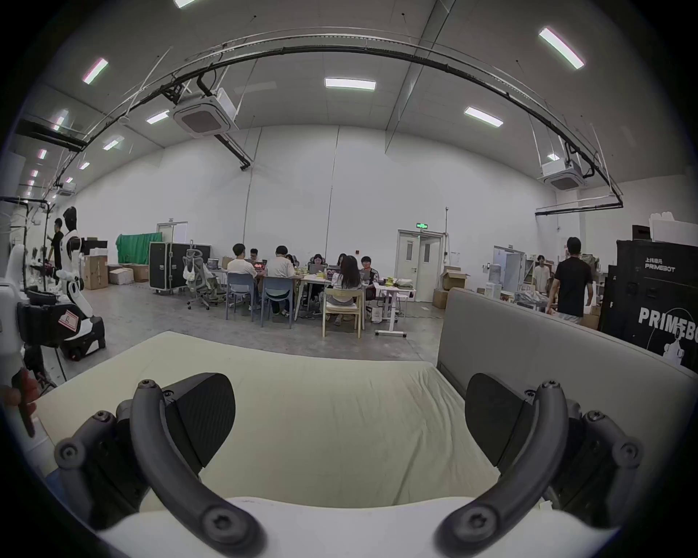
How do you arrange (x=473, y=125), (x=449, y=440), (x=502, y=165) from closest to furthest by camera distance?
(x=449, y=440)
(x=473, y=125)
(x=502, y=165)

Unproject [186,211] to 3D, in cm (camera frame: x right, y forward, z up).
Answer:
(-564.4, 550.9, 236.0)

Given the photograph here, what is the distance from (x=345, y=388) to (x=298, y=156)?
21.393 ft

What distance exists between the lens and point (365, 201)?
19.028 feet

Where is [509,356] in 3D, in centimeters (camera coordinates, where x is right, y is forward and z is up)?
(59.9, 58.6, -28.8)

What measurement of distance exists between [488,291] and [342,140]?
593.1 cm

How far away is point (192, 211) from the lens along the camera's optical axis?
5.53 m

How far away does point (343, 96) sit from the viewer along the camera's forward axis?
407.1 cm

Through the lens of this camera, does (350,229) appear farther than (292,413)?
Yes

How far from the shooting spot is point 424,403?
812 mm

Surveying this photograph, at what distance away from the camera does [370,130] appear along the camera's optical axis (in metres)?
5.55

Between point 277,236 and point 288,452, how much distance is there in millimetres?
5907

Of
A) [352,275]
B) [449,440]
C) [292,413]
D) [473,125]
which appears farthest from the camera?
[473,125]

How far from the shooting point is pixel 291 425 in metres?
0.63

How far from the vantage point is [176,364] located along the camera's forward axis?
0.83 meters

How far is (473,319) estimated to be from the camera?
34.58 inches

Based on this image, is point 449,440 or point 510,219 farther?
point 510,219

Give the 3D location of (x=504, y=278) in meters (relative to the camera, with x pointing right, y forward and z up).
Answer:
(6.109, 6.690, 0.038)

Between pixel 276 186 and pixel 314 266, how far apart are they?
321.8 cm

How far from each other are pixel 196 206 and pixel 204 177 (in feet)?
3.45

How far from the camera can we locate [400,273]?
6176 mm

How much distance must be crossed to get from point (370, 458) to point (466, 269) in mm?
6892
